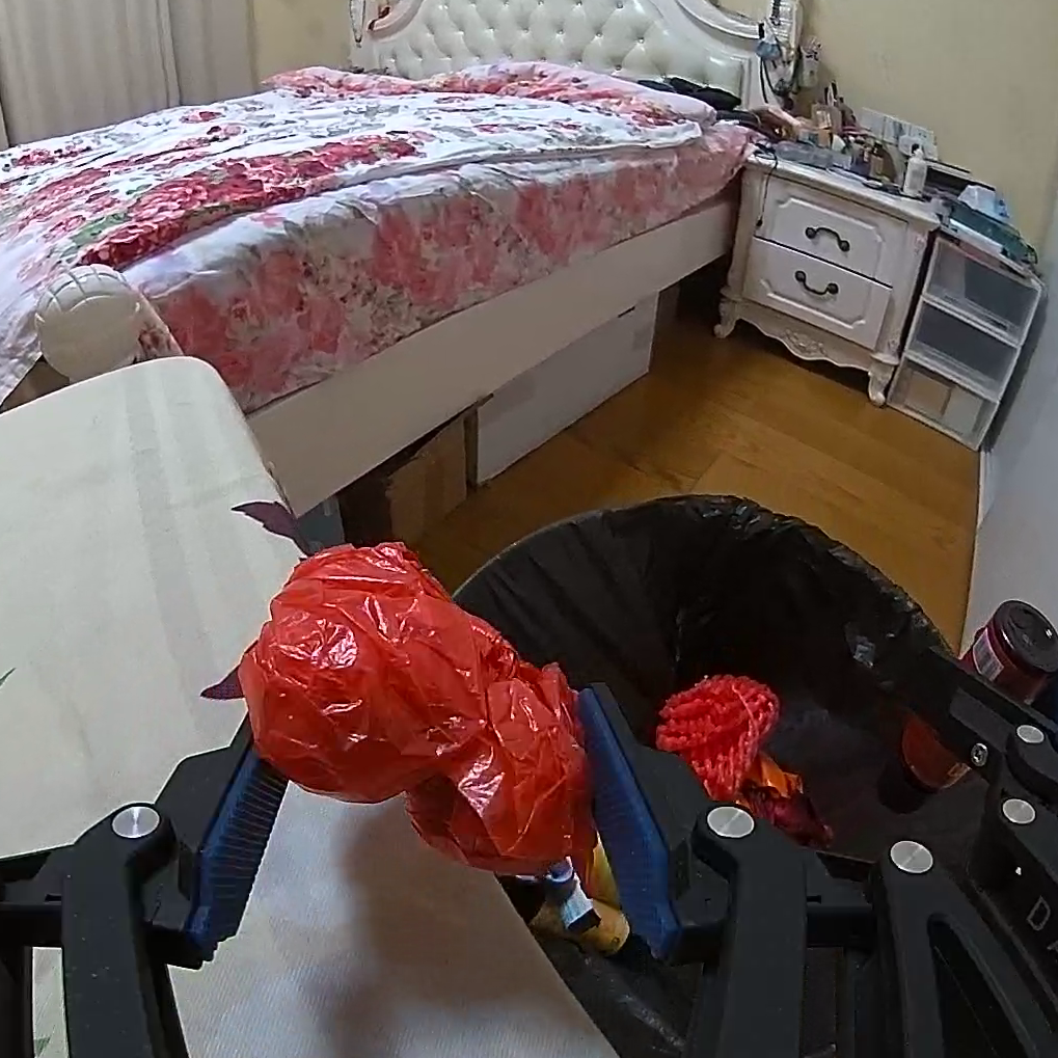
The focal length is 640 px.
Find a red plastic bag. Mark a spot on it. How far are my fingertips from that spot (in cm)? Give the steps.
Where the fingertips would meet: at (436, 708), depth ≈ 13.1 cm
Red plastic bag: at (380, 693), depth ≈ 9.0 cm
Forward = object depth − fingertip depth = 9.0 − 13.1 = -4.1 cm
Right of the fingertips ≈ -0.8 cm
Down from the fingertips ≈ -1.3 cm
Distance = √(forward² + right² + down²) = √((-4.1)² + (-0.8)² + (-1.3)²) = 4.4 cm
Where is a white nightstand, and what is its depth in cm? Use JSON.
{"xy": [830, 251], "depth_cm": 128.9}
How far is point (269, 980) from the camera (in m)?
0.113
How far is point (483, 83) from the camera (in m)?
1.526
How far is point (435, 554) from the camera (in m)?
1.085
